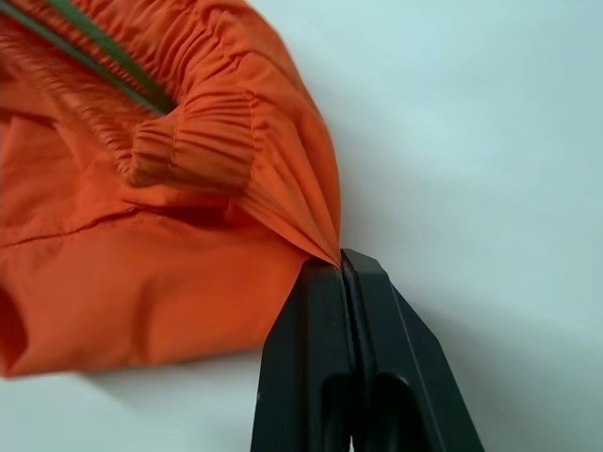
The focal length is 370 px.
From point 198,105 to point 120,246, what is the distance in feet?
0.170

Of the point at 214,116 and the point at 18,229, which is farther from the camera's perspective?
the point at 18,229

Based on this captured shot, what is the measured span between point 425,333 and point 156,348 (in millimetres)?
78

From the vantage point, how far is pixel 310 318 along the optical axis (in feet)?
0.214

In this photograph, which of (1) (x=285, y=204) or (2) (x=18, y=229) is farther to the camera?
(2) (x=18, y=229)

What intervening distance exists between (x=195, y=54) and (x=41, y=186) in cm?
8.0

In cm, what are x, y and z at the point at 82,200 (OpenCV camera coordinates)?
(-7.6, -0.9, 13.1)

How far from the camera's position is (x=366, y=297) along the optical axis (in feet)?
0.226

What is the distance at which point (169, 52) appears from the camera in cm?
12.0

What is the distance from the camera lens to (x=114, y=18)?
0.413 feet

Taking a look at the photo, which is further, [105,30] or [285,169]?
[105,30]

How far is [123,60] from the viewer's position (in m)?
0.127

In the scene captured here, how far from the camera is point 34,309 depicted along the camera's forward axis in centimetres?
12.1

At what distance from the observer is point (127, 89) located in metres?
0.131

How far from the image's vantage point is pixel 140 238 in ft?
0.382

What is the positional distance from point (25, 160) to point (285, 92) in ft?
0.369

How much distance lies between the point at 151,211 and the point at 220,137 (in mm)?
42

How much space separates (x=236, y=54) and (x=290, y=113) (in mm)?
25

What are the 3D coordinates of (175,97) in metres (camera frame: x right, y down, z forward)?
(-0.040, -0.043, 0.124)

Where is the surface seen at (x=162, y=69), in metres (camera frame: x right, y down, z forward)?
(-0.045, -0.052, 0.123)

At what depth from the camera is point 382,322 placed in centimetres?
6.4
